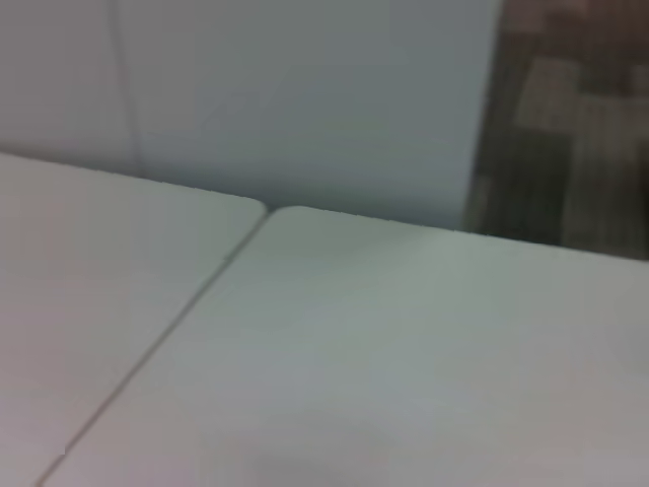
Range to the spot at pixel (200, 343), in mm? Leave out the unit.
506

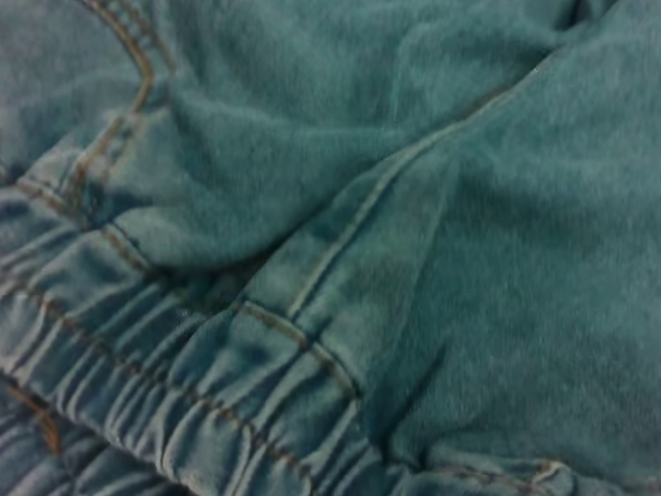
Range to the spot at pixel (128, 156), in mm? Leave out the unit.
233

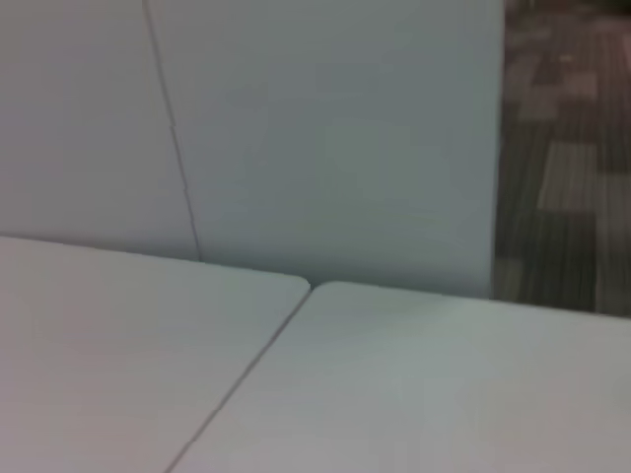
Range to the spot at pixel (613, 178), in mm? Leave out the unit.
2379

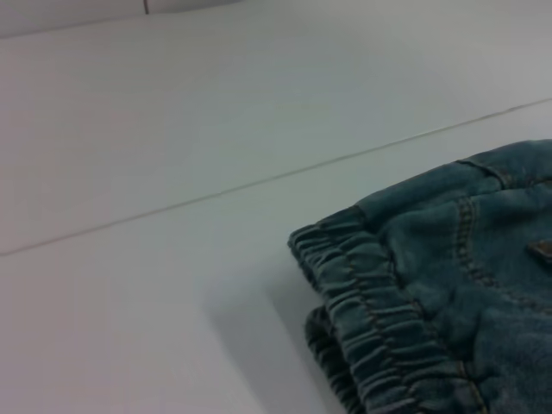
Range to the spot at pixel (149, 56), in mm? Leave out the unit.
688

